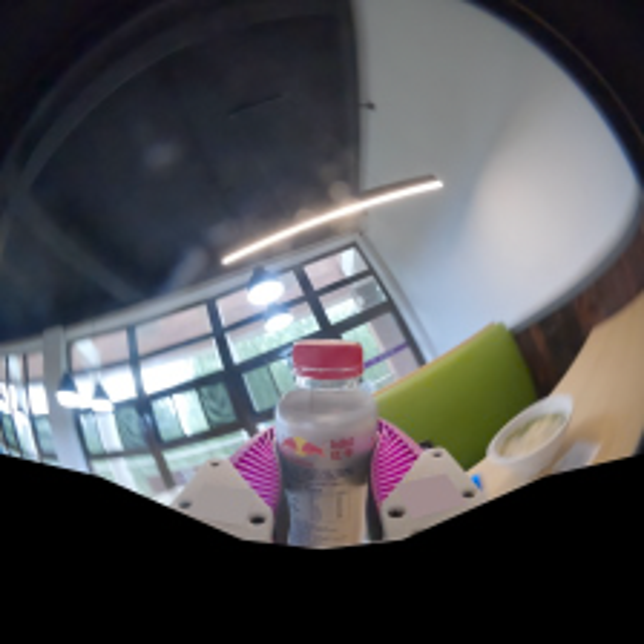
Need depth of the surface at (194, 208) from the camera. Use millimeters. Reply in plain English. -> From where the picture was taken, the surface at (194, 208) is about 2056 mm away.
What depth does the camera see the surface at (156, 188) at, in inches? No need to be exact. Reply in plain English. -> The estimated depth of the surface at (156, 188) from the camera is 64 in.
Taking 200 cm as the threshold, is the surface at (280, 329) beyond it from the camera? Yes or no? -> Yes.
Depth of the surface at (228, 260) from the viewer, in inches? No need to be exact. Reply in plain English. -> Along the camera's viewing axis, the surface at (228, 260) is 40 in out.
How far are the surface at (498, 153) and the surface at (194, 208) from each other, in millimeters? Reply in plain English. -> The segment joining the surface at (498, 153) and the surface at (194, 208) has a length of 2521 mm.
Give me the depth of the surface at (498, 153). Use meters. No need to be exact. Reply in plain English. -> In this image, the depth of the surface at (498, 153) is roughly 0.79 m.
